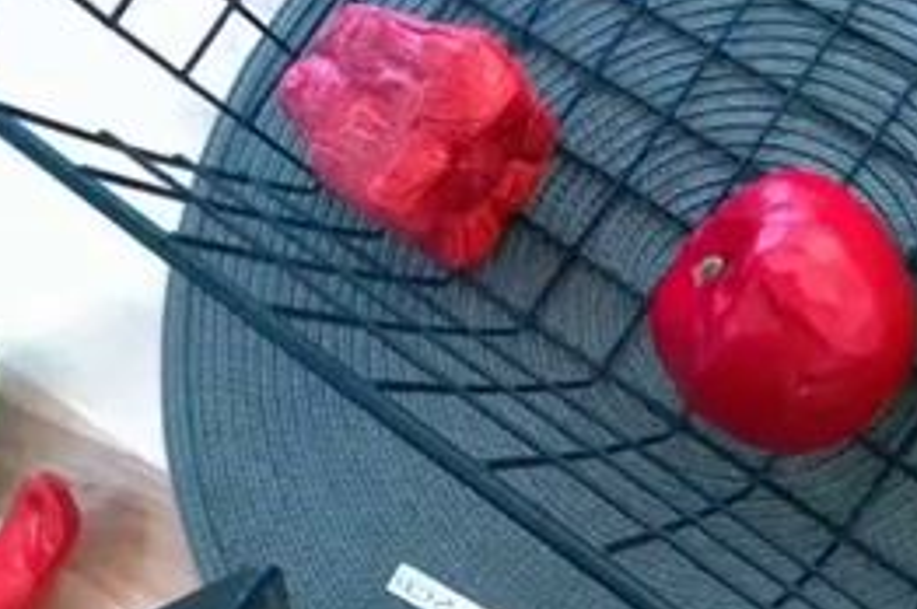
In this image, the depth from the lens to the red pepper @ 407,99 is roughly 306 millimetres.
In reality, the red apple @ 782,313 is 65 millimetres wide.
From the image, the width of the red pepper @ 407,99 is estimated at 75 millimetres.
